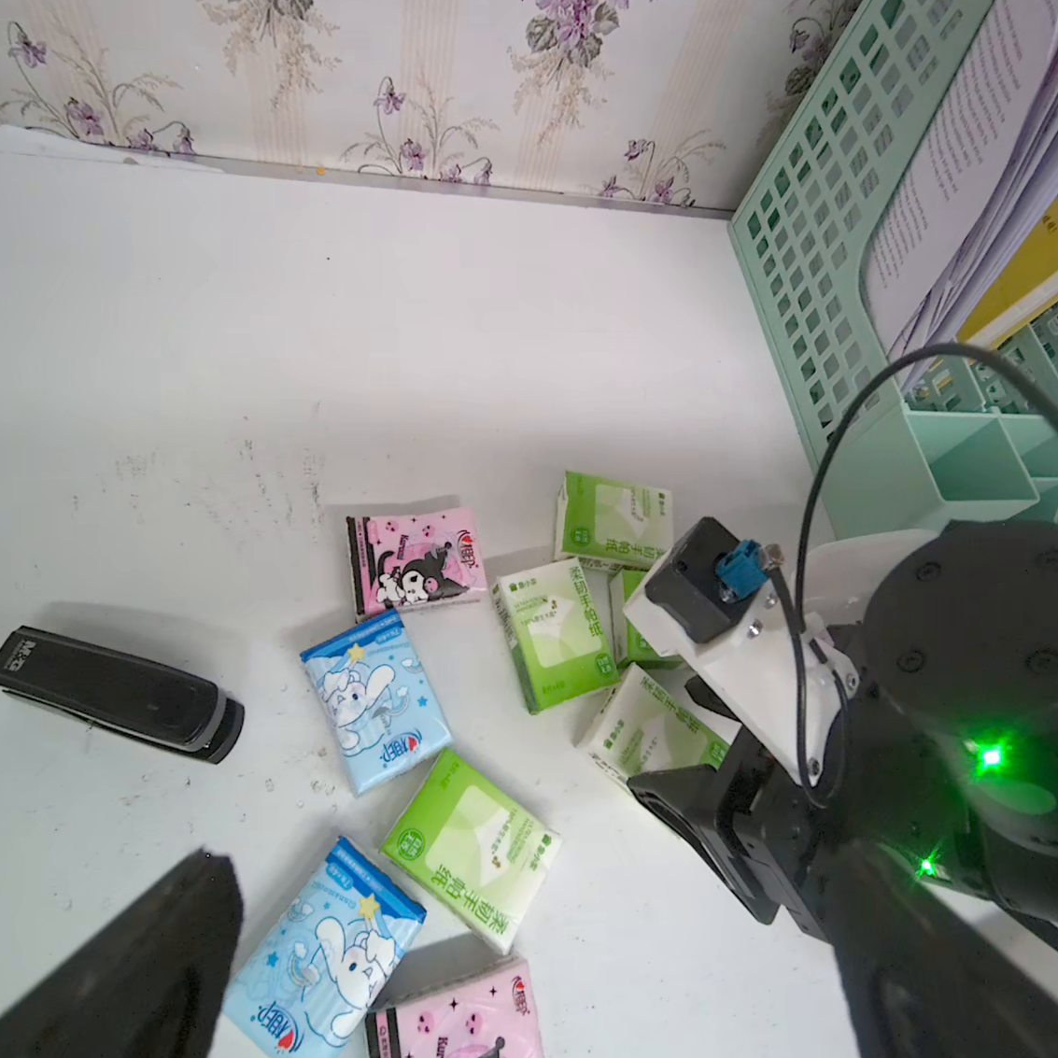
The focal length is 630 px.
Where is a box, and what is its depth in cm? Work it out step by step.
Position in the image: (545, 609)
Opposite edges: (509, 648), (600, 618)
Size in pixels = √((600 - 509)² + (648 - 618)²) = 96 px
True size ≈ 5.5 cm
Depth = focal length · true size / size in pixels = 630 · 5.5 / 96 = 36.1 cm
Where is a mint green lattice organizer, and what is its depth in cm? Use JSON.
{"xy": [825, 189], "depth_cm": 48.1}
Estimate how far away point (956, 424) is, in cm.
43.3
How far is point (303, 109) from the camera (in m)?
0.49
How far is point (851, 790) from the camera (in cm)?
23.7
